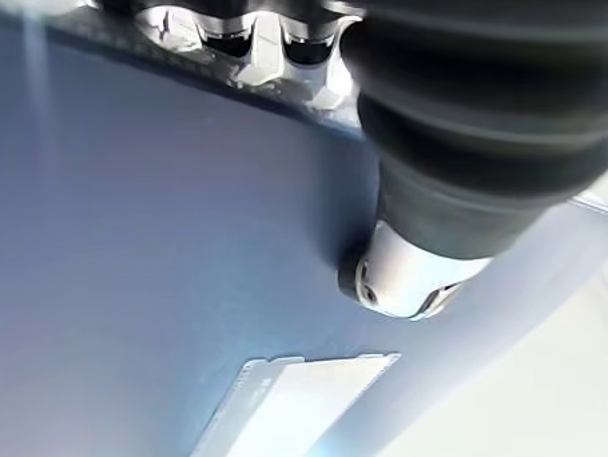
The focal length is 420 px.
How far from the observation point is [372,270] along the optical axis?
111 millimetres

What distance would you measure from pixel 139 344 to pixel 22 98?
0.200 feet

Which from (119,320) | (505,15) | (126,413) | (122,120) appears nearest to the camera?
(505,15)

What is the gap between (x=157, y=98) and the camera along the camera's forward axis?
0.068 metres

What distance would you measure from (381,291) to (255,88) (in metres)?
0.061

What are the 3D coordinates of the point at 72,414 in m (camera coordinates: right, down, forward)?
(-0.058, 0.047, 0.100)

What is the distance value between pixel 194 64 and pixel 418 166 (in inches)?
1.68

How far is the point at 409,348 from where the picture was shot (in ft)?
0.594

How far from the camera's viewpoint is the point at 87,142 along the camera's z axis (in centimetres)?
6.7

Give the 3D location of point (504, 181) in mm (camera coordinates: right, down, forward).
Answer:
(29, -7, 64)

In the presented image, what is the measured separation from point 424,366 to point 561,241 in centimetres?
7.7

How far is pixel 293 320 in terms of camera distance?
0.415 ft

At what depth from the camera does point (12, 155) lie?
2.43 inches

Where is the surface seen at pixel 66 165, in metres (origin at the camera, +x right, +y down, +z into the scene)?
(-0.039, -0.011, 0.067)

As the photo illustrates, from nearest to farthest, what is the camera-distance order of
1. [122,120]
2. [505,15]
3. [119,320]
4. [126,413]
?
1. [505,15]
2. [122,120]
3. [119,320]
4. [126,413]

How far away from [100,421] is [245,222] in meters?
0.069

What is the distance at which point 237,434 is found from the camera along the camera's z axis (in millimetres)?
155

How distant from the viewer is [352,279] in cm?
12.0

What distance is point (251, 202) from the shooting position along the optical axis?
90 millimetres

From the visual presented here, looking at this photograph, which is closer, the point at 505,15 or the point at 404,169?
the point at 505,15

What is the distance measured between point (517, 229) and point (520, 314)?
148mm

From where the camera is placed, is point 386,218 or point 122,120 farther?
point 386,218

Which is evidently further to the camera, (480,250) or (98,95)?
(480,250)
